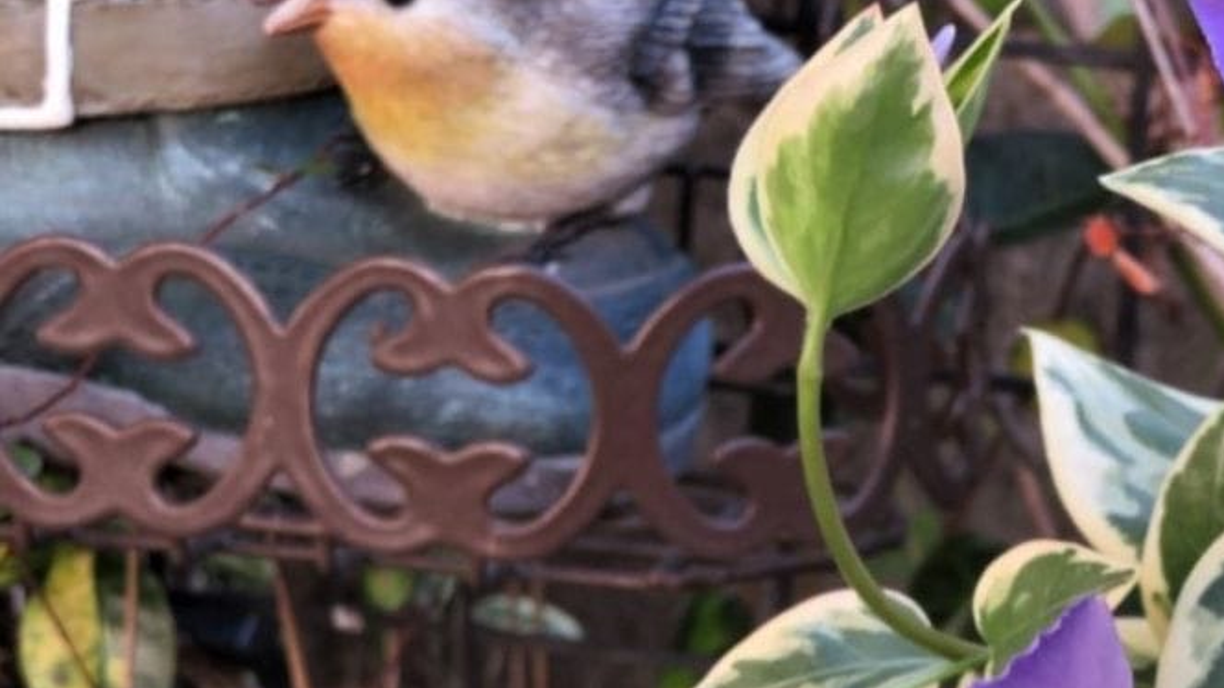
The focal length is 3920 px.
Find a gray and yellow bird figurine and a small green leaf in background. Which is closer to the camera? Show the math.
Gray and yellow bird figurine: at (550, 15), depth ≈ 34.4 cm
Small green leaf in background: at (852, 168), depth ≈ 26.8 cm
Compare the depths: 26.8 < 34.4
Closer: small green leaf in background
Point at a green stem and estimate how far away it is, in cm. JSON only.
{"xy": [834, 515], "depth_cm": 27.6}
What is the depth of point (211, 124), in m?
0.357
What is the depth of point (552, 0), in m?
0.344
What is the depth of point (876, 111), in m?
0.268
